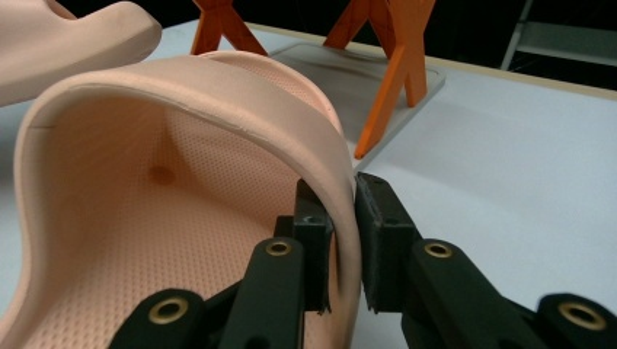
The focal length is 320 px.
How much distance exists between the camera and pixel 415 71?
28.3 cm

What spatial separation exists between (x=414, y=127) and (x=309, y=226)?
0.886ft

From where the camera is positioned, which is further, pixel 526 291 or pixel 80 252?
pixel 526 291

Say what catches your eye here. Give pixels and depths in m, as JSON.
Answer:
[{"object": "pale base plate", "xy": [349, 71], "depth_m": 0.404}]

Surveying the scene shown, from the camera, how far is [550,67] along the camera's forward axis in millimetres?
1874

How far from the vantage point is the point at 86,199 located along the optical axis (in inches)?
4.59

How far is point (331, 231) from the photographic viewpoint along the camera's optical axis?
0.078 meters

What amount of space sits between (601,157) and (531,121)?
0.068 meters

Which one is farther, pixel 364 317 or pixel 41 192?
pixel 364 317

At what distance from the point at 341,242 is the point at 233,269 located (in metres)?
0.086

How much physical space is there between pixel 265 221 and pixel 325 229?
0.328 feet

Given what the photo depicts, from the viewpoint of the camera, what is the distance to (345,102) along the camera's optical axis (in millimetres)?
339

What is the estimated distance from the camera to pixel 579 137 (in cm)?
29.5

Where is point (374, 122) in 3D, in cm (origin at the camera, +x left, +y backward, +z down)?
(-5.2, -24.9, -4.1)

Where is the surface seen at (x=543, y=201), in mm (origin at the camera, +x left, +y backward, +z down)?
(-174, -232, 20)

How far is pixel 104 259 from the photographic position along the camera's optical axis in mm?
126

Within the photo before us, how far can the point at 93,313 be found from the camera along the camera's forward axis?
0.355 ft

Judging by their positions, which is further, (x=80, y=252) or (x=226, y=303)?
(x=80, y=252)
